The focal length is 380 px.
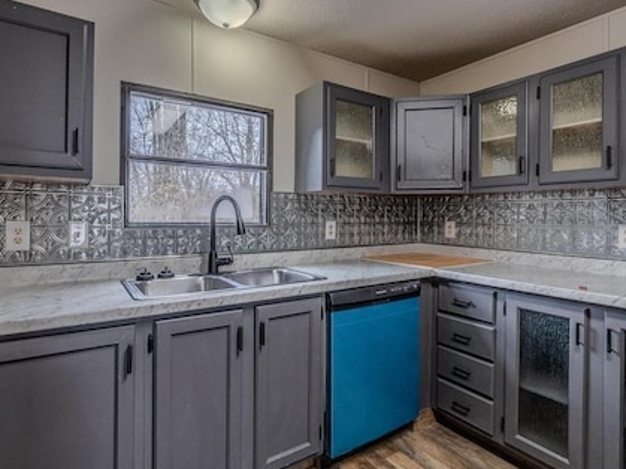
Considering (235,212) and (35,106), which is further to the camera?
(235,212)

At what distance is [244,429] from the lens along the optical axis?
66.0 inches

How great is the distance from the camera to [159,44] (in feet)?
6.65

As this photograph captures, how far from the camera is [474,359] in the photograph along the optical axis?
2.15m

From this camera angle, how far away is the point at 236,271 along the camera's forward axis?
7.41ft

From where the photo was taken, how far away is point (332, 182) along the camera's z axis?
237cm

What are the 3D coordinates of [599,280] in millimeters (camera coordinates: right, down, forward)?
(1462, 226, 1992)

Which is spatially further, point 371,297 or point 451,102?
point 451,102

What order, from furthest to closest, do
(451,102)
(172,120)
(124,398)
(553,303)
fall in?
(451,102) > (172,120) > (553,303) > (124,398)

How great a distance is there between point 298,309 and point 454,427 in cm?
131

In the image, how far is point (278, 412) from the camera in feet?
5.83

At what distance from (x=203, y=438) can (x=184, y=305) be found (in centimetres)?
55

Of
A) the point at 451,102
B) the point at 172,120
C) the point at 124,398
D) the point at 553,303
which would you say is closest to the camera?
the point at 124,398

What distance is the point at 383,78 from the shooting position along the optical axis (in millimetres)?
3046

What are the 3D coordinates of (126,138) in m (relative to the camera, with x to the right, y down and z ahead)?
(-0.98, -0.51, 1.97)

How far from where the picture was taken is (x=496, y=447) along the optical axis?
2.11 metres

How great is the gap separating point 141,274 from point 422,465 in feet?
5.61

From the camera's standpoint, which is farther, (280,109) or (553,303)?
(280,109)

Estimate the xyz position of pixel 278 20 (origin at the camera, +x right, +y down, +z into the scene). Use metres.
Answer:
(-0.20, -1.27, 2.21)

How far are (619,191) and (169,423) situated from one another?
2506 mm

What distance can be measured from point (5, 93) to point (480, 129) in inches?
98.5

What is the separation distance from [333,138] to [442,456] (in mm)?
1873

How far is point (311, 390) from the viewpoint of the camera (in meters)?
1.87
